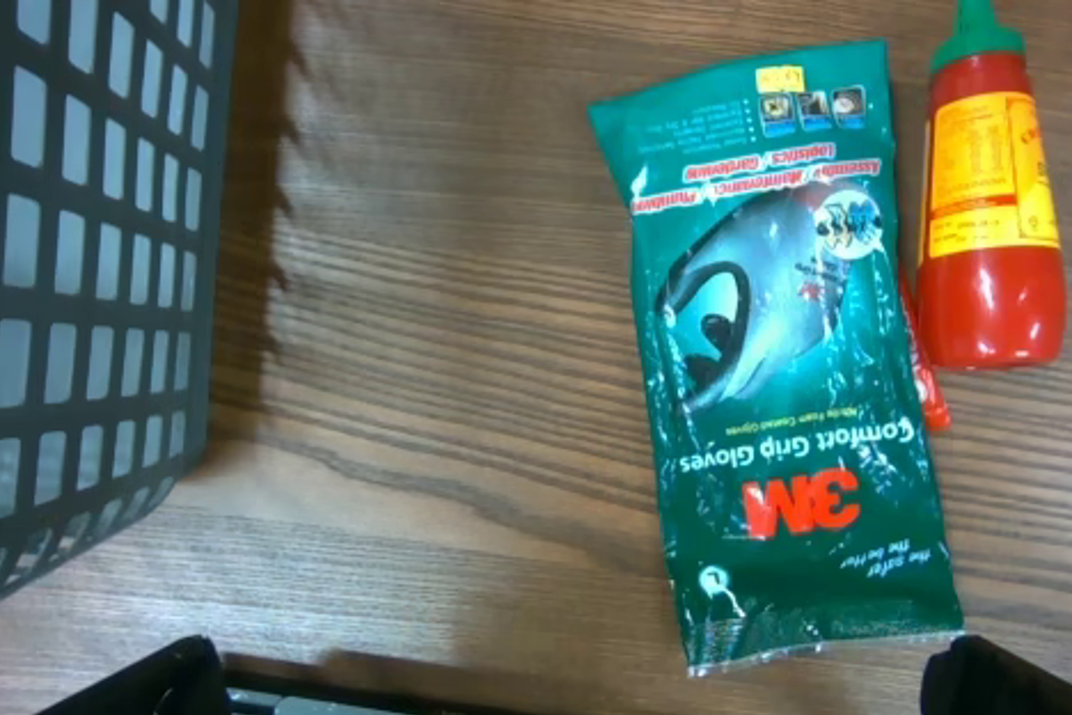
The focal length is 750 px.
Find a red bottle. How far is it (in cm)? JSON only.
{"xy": [988, 209], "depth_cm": 32.3}
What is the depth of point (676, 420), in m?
0.37
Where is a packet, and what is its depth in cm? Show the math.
Position in the image: (805, 390)
Opposite edges: (735, 61), (823, 648)
Size in pixels = sqrt((823 - 735)^2 + (648 - 61)^2) = 594 px
Physical size: about 28.6 cm
Depth = focal length * physical size / size in pixels = 750 * 28.6 / 594 = 36.1 cm
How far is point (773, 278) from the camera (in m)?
0.35
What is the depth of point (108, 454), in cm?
28.2
